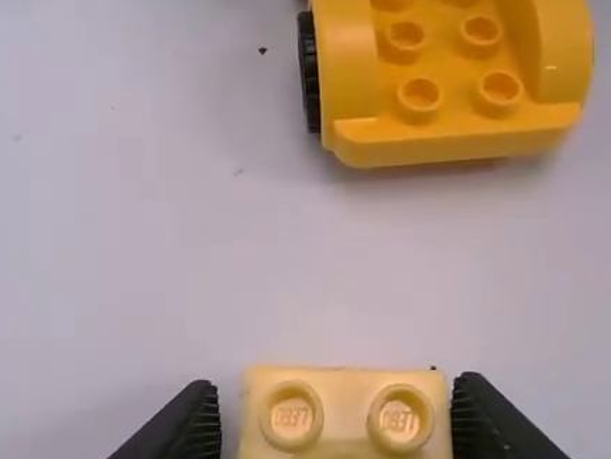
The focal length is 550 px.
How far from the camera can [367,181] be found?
4.93 inches

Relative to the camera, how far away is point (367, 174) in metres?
0.126

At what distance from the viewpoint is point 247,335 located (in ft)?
0.363

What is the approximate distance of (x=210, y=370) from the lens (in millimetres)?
108

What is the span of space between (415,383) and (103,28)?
0.124m

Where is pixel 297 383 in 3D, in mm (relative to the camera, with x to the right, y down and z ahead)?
(-1, 23, 85)

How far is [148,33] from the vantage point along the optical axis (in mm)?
148

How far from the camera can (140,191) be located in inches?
4.97

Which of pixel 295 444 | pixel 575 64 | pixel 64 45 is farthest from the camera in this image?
pixel 64 45

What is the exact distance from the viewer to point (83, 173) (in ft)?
0.423

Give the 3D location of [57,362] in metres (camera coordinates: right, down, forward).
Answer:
(-0.048, 0.026, 0.110)

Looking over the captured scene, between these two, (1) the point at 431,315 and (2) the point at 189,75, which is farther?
(2) the point at 189,75

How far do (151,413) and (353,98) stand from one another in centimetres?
7.1

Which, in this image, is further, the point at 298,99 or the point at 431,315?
the point at 298,99

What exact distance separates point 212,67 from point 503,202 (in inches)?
3.15

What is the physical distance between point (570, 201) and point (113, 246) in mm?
101

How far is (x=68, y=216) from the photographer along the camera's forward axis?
12.4cm

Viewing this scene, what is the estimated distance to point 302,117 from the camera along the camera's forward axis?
5.27 inches

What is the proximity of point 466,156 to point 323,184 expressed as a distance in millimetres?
32

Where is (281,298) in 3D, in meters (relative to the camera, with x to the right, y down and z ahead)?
(-0.005, 0.014, 0.114)

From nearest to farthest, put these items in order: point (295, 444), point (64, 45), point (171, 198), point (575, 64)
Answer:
1. point (295, 444)
2. point (575, 64)
3. point (171, 198)
4. point (64, 45)

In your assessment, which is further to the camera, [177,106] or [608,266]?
[177,106]
